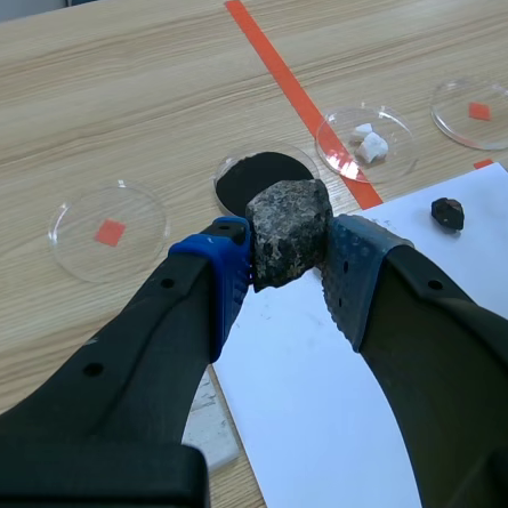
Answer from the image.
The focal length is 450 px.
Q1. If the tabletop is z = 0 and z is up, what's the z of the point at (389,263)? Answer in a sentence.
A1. Its height is 20.5 cm.

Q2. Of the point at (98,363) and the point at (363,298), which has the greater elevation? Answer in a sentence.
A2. The point at (98,363) is higher.

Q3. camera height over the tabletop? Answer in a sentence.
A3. The camera is at 30.1 cm.

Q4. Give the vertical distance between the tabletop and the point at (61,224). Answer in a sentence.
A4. Its height is 0.0 cm.

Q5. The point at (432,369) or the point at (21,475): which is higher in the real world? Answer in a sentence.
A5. It's the point at (21,475).

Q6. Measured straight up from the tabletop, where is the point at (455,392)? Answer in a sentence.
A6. It's 21.1 cm up.

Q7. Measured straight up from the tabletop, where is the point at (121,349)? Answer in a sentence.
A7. Its height is 22.0 cm.

